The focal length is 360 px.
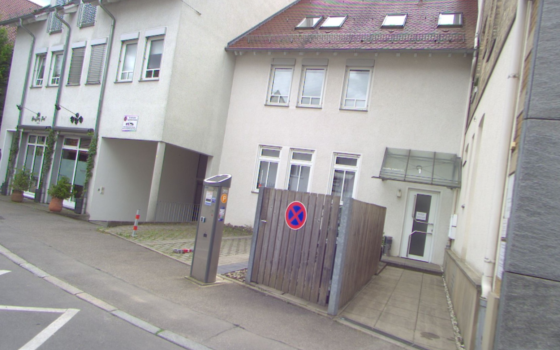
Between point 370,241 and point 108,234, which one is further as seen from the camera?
point 108,234

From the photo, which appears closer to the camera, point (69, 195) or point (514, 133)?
point (514, 133)

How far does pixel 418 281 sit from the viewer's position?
8.31 metres

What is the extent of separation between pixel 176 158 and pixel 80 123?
12.8 ft

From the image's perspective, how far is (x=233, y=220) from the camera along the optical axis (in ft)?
44.4

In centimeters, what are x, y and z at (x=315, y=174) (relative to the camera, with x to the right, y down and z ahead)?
(129, 0, 1263)

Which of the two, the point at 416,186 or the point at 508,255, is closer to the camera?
the point at 508,255

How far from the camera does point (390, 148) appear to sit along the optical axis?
11.8 m

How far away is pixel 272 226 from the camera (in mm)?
5743

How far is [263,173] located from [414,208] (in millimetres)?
5510

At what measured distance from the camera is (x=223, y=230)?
19.0 feet

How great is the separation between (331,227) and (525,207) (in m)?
2.34

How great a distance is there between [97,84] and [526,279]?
14596 millimetres

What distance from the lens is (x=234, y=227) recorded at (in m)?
13.0

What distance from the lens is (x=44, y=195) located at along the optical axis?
14748 millimetres

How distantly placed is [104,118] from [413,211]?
11339mm

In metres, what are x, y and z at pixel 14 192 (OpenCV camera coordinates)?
(-10.22, 0.67, 13.97)

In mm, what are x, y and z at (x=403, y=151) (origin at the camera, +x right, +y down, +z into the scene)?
(4070, -728, 11667)

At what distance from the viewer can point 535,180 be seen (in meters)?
3.32

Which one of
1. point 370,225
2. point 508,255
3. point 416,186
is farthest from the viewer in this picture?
point 416,186

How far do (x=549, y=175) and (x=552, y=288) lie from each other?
3.24 feet

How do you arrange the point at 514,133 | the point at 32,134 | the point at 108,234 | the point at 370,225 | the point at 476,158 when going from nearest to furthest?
the point at 514,133
the point at 370,225
the point at 476,158
the point at 108,234
the point at 32,134

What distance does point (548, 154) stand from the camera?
3303mm
